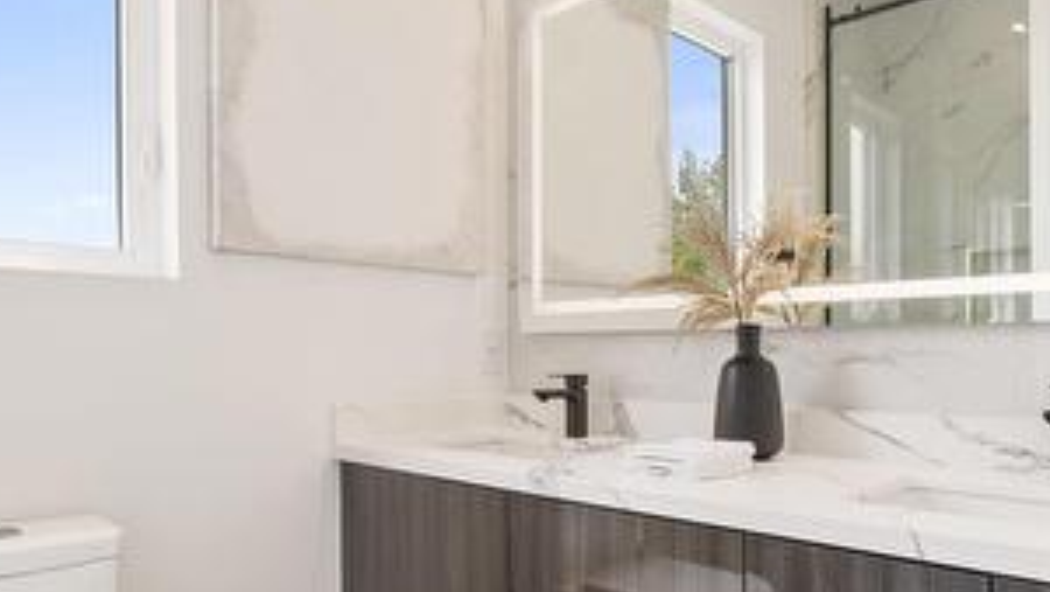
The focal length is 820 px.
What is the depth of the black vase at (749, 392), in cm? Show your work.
Endpoints: (755, 324), (755, 459)
Physical size ≈ 27.3 cm
Size in pixels = 459 - 324 = 135 px
Depth = focal length · physical size / size in pixels = 820 · 27.3 / 135 = 165.8 cm
